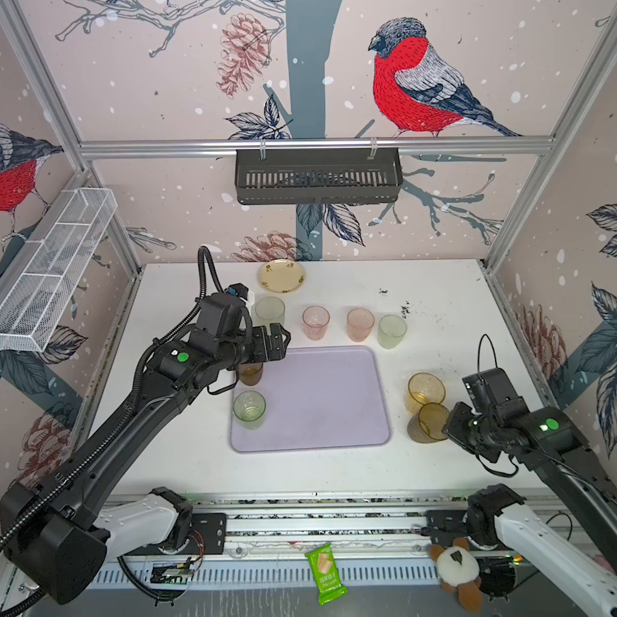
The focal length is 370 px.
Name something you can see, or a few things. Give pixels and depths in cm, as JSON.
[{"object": "small green ribbed cup", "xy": [249, 405], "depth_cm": 90.7}, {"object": "plush toy dog", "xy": [458, 569], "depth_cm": 68.0}, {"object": "pale green textured cup", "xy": [393, 327], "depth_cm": 99.7}, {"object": "lilac plastic tray", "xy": [333, 397], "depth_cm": 93.7}, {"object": "pink clear cup", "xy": [316, 318], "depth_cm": 104.7}, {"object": "green snack packet", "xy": [323, 562], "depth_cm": 70.1}]
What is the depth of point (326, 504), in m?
0.80
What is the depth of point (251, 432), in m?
0.88
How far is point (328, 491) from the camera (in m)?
0.81
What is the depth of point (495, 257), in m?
1.22
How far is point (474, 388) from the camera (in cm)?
60.7
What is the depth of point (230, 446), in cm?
85.2
